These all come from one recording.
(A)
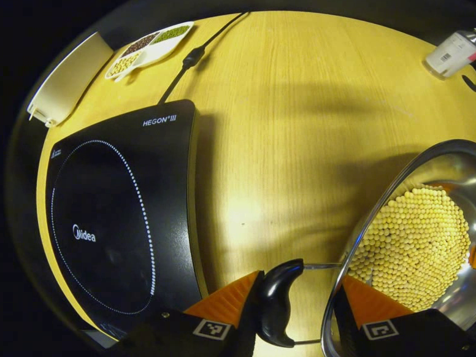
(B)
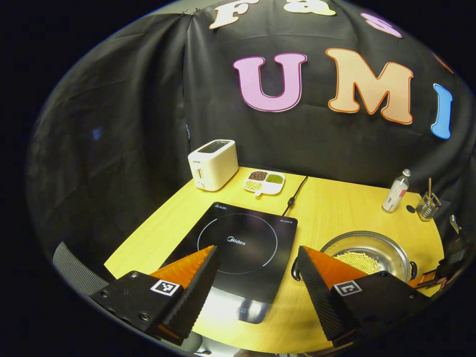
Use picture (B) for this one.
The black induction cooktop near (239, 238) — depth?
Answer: 35.0 cm.
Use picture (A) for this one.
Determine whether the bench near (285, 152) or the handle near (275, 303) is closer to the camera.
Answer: The handle.
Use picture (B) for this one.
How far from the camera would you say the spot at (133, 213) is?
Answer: 62.3 cm.
